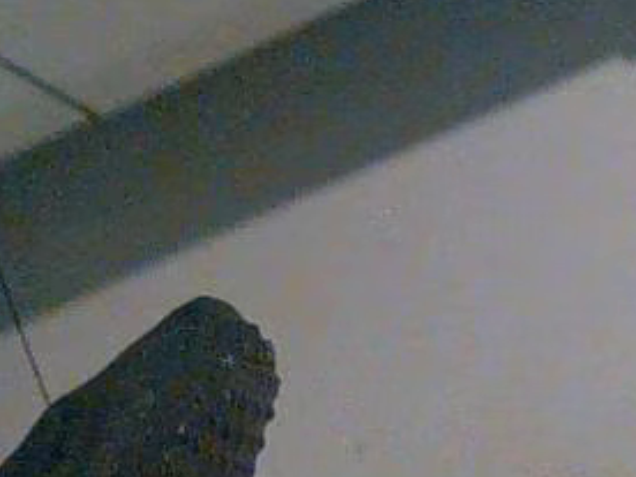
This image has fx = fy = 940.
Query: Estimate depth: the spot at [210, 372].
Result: 0.091m
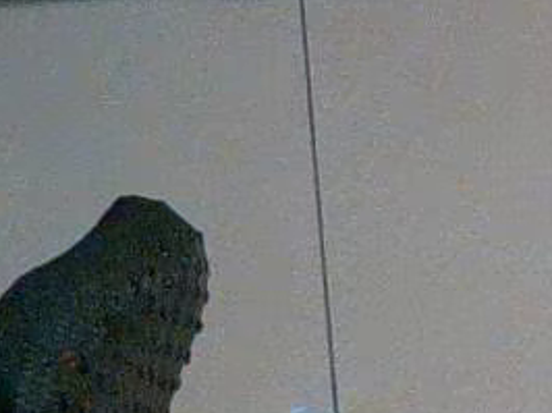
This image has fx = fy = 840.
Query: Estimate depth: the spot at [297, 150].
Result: 0.650m
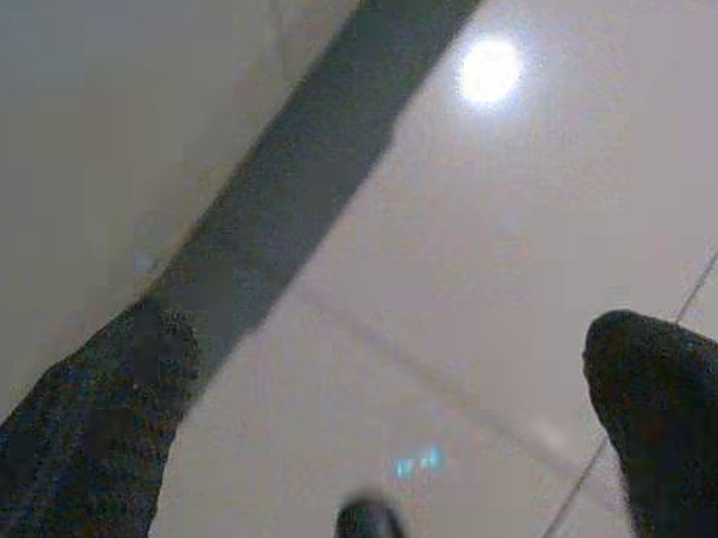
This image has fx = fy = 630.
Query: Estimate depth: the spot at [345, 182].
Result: 0.694m
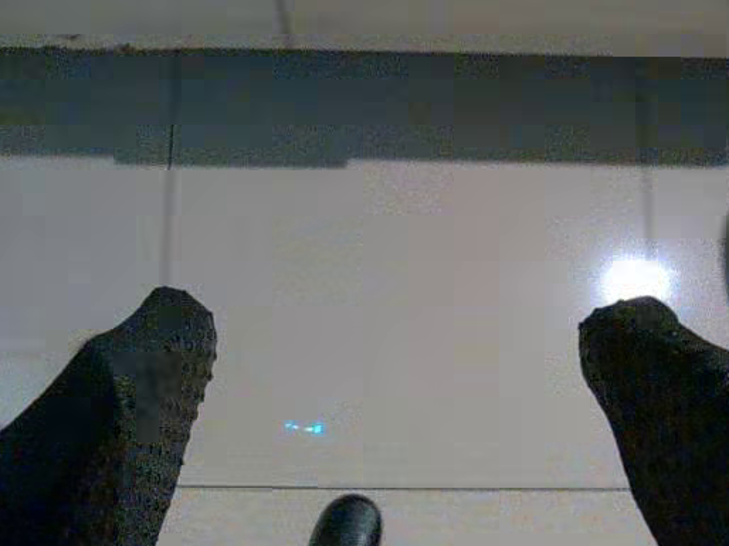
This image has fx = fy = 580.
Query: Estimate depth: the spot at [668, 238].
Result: 0.667m
